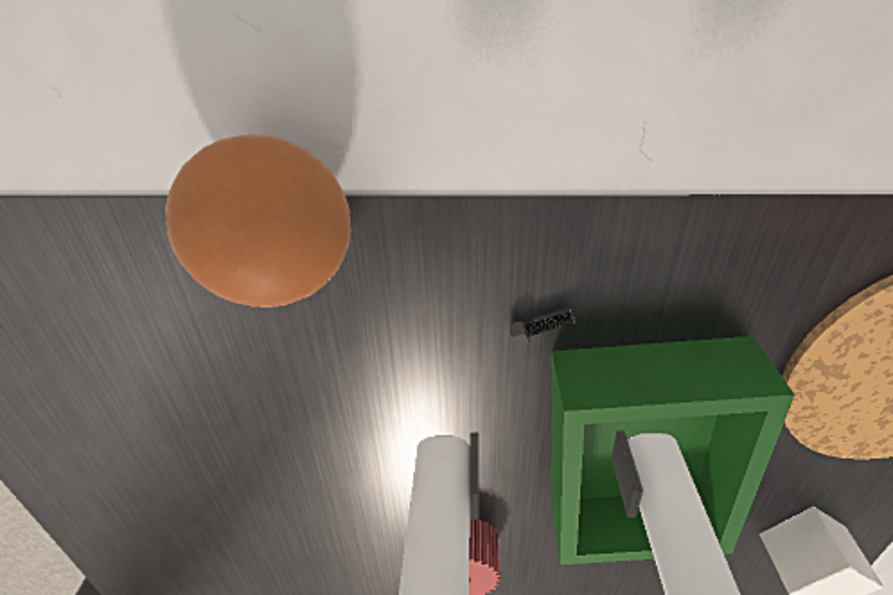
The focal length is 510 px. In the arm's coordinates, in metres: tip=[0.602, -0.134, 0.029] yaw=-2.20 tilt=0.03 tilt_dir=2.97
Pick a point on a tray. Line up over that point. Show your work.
Tray: pixel (660, 392)
Going straight down, the gripper lands at: (525, 315)
Error right in the image ≈ 0.042 m
Error up in the image ≈ -0.015 m
Image right, in the arm's axes = (cos(yaw), sin(yaw)) = (cos(-2.20), sin(-2.20)) = (-0.589, -0.808)
Image up, in the arm's axes = (-sin(yaw), cos(yaw)) = (0.808, -0.589)
Move = error right × image right + error up × image up = 0.042 × (-0.589, -0.808) + (-0.015) × (0.808, -0.589) = (-0.037, -0.025) m
Target = tip + move = (0.602, -0.134) + (-0.037, -0.025) = (0.565, -0.159) m
Length of the move = √((-0.037)² + (-0.025)²) = 0.045 m
Lined up before the move (within 0.02 m)? 0.045 ≥ 0.02, so no
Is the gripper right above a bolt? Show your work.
Bolt: pixel (538, 326)
Going straight down, the gripper lands at: (525, 315)
Error right in the image ≈ 0.004 m
Error up in the image ≈ -0.002 m
Image right, in the arm's axes = (cos(yaw), sin(yaw)) = (cos(-2.20), sin(-2.20)) = (-0.589, -0.808)
Image up, in the arm's axes = (-sin(yaw), cos(yaw)) = (0.808, -0.589)
Move = error right × image right + error up × image up = 0.004 × (-0.589, -0.808) + (-0.002) × (0.808, -0.589) = (-0.004, -0.002) m
Target = tip + move = (0.602, -0.134) + (-0.004, -0.002) = (0.598, -0.136) m
Length of the move = √((-0.004)² + (-0.002)²) = 0.004 m
Lined up (within 0.02 m)? 0.004 < 0.02, so yes
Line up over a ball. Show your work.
Ball: pixel (257, 220)
Going straight down, the gripper lands at: (525, 315)
Error right in the image ≈ -0.064 m
Error up in the image ≈ 0.056 m
Image right, in the arm's axes = (cos(yaw), sin(yaw)) = (cos(-2.20), sin(-2.20)) = (-0.589, -0.808)
Image up, in the arm's axes = (-sin(yaw), cos(yaw)) = (0.808, -0.589)
Move = error right × image right + error up × image up = -0.064 × (-0.589, -0.808) + 0.056 × (0.808, -0.589) = (0.083, 0.019) m
Target = tip + move = (0.602, -0.134) + (0.083, 0.019) = (0.685, -0.115) m
Length of the move = √(0.083² + 0.019²) = 0.085 m
Lined up before the move (within 0.02 m)? 0.085 ≥ 0.02, so no
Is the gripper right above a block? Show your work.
Block: pixel (820, 559)
Going straight down, the gripper lands at: (525, 315)
Error right in the image ≈ 0.138 m
Error up in the image ≈ -0.127 m
Image right, in the arm's axes = (cos(yaw), sin(yaw)) = (cos(-2.20), sin(-2.20)) = (-0.589, -0.808)
Image up, in the arm's axes = (-sin(yaw), cos(yaw)) = (0.808, -0.589)
Move = error right × image right + error up × image up = 0.138 × (-0.589, -0.808) + (-0.127) × (0.808, -0.589) = (-0.184, -0.037) m
Target = tip + move = (0.602, -0.134) + (-0.184, -0.037) = (0.418, -0.171) m
Length of the move = √((-0.184)² + (-0.037)²) = 0.188 m
Lined up (within 0.02 m)? 0.188 ≥ 0.02, so no
